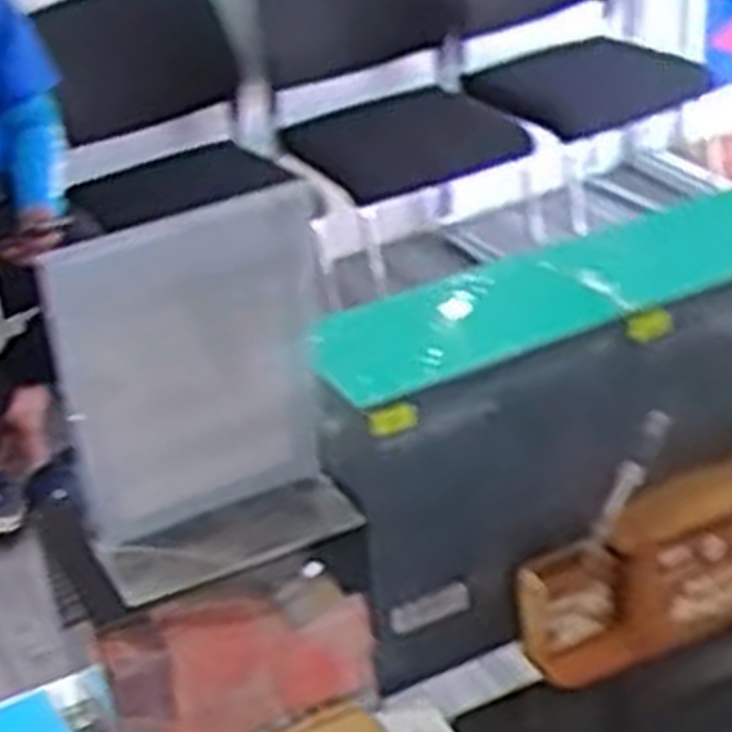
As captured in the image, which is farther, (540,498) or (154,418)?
(540,498)

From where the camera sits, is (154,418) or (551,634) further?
(551,634)

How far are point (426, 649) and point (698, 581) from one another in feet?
0.518

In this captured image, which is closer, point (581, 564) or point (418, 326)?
point (418, 326)

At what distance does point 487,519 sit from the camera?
767 millimetres

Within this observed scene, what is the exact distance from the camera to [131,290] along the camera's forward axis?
627 mm

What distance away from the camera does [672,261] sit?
30.48 inches

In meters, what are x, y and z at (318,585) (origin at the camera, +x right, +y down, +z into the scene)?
(-0.025, 0.116, 0.738)

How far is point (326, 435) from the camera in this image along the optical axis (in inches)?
28.25

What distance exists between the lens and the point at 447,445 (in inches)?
29.33

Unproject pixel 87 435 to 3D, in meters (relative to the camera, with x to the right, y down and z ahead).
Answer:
(-0.135, 0.034, 0.676)

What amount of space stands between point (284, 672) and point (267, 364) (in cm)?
16.9

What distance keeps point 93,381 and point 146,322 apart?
0.041 metres

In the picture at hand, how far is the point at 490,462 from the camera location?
29.82 inches

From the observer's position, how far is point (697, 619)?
79.6 centimetres

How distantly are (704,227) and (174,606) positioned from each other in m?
0.355

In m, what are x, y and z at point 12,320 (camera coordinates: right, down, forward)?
(-0.693, -0.089, 2.740)

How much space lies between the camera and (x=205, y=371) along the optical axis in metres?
0.677

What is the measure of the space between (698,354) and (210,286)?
0.291m

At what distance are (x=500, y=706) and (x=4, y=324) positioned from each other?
2.099m

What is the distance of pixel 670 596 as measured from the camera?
31.16 inches
